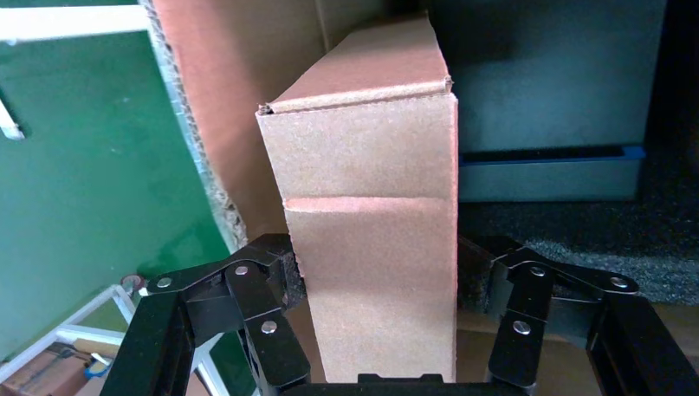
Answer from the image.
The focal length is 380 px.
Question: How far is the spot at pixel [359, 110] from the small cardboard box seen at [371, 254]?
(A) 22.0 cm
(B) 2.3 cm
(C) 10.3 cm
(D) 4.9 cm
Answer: D

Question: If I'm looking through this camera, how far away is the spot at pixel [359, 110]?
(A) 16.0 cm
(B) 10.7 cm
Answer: B

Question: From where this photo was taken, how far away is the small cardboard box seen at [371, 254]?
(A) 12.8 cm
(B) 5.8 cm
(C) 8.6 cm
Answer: A

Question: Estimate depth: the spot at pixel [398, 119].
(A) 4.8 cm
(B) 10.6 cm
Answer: B

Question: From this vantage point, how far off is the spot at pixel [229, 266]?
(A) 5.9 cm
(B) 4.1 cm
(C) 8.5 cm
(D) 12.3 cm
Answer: D

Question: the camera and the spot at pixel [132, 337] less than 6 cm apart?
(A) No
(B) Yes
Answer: A

